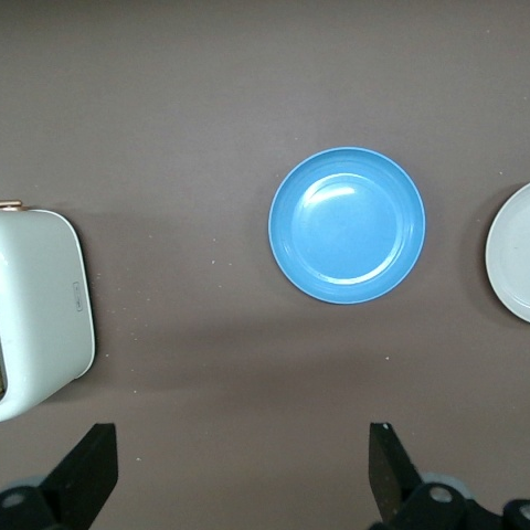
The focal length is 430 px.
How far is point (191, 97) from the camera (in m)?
0.556
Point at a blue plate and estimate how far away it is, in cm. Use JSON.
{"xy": [348, 212], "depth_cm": 55.8}
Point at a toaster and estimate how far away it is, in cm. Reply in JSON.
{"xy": [17, 251], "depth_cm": 43.6}
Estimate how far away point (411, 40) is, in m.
0.541
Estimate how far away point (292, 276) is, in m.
0.556
